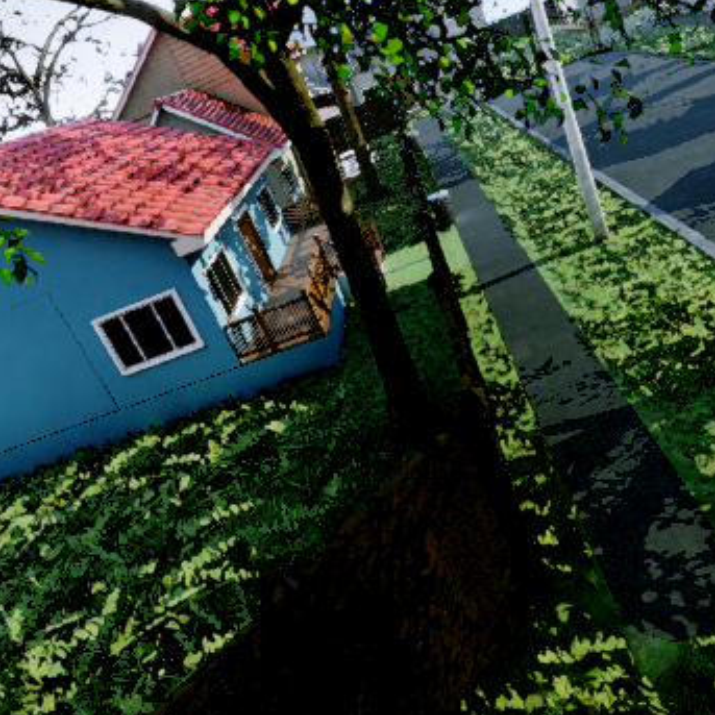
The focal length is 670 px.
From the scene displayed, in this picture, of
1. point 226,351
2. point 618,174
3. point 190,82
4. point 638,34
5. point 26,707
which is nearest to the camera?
point 26,707

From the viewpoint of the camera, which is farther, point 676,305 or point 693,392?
point 676,305

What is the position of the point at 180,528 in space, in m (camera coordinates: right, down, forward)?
(-2.88, 2.72, 10.85)

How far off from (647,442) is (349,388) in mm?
5743

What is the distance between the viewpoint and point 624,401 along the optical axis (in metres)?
9.73

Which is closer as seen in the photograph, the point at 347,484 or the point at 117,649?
the point at 117,649

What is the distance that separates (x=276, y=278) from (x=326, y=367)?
18.4ft

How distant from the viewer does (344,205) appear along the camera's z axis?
30.7ft

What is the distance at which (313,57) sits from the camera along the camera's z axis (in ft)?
150

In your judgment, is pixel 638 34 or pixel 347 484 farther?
pixel 638 34

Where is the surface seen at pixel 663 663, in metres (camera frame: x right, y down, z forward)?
(2.78, 2.77, 6.45)

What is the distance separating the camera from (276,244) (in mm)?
20307

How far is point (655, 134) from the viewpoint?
65.8 feet

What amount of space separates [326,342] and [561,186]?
961cm

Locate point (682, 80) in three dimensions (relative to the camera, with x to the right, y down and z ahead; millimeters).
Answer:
(11851, -10220, 24330)

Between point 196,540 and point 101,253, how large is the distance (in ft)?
19.9

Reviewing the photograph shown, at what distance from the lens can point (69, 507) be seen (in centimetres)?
1295

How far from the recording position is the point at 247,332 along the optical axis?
1385cm

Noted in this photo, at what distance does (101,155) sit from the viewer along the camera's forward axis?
1669 centimetres

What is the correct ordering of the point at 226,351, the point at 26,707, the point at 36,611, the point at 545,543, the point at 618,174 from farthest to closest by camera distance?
the point at 618,174 → the point at 226,351 → the point at 36,611 → the point at 26,707 → the point at 545,543

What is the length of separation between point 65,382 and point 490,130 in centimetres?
2247

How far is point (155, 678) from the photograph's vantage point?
337 inches

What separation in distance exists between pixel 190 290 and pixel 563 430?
7681 mm
